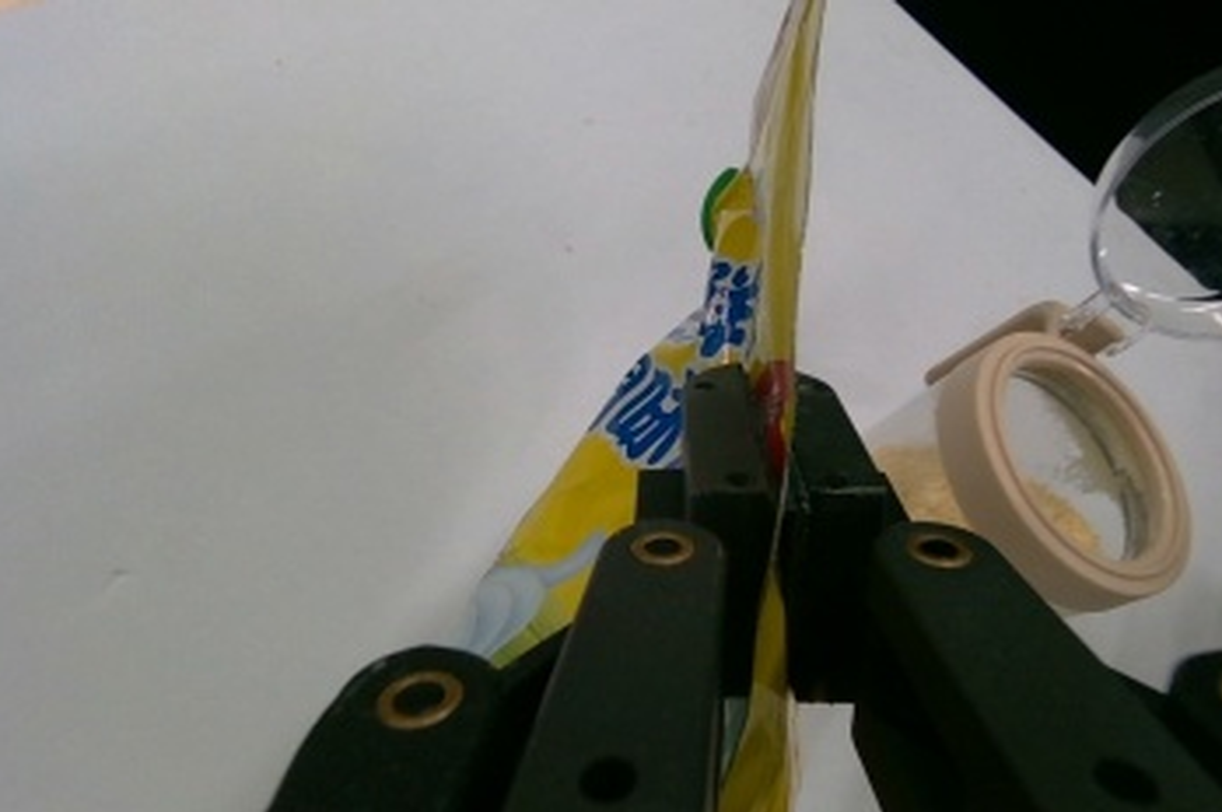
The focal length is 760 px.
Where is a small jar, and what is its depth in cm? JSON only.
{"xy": [982, 463], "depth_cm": 19.4}
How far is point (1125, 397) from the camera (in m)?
0.230
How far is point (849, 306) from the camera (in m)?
0.336
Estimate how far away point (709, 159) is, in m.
0.340
